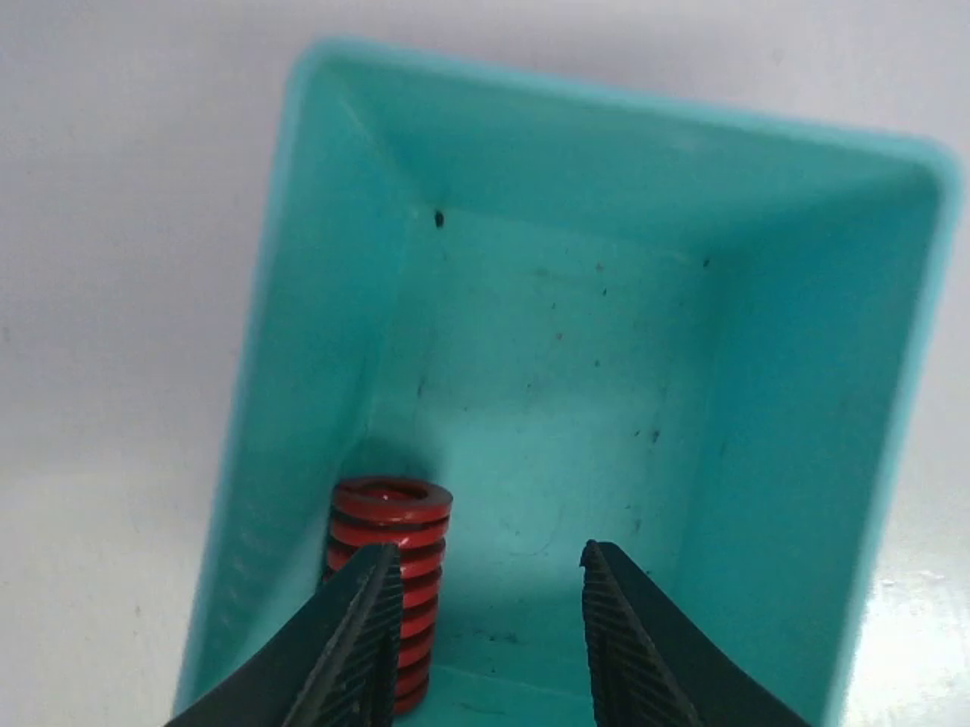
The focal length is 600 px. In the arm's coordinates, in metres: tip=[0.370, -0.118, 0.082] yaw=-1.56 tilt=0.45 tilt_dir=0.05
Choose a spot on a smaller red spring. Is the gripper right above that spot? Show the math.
Smaller red spring: pixel (402, 511)
Going straight down, the gripper lands at: (492, 494)
Error right in the picture: about -0.020 m
Error up in the picture: about 0.002 m
Picture right, in the arm's axes = (cos(yaw), sin(yaw)) = (cos(-1.56), sin(-1.56)) = (0.011, -1.000)
Picture up, in the arm's axes = (-sin(yaw), cos(yaw)) = (1.000, 0.011)
Move = error right * picture right + error up * picture up = -0.020 * (0.011, -1.000) + 0.002 * (1.000, 0.011) = (0.002, 0.020) m
New position = tip + move = (0.370, -0.118) + (0.002, 0.020) = (0.372, -0.098) m
Length of the move = sqrt(0.002^2 + 0.020^2) = 0.02010 m
Lined up (within 0.02 m)? 0.02010 >= 0.02, so no
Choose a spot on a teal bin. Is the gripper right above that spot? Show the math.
Teal bin: pixel (622, 317)
Going straight down, the gripper lands at: (492, 494)
Error right in the picture: about 0.037 m
Error up in the picture: about 0.048 m
Picture right, in the arm's axes = (cos(yaw), sin(yaw)) = (cos(-1.56), sin(-1.56)) = (0.011, -1.000)
Picture up, in the arm's axes = (-sin(yaw), cos(yaw)) = (1.000, 0.011)
Move = error right * picture right + error up * picture up = 0.037 * (0.011, -1.000) + 0.048 * (1.000, 0.011) = (0.048, -0.036) m
New position = tip + move = (0.370, -0.118) + (0.048, -0.036) = (0.418, -0.154) m
Length of the move = sqrt(0.048^2 + (-0.036)^2) = 0.060 m
Lined up (within 0.02 m)? 0.060 >= 0.02, so no
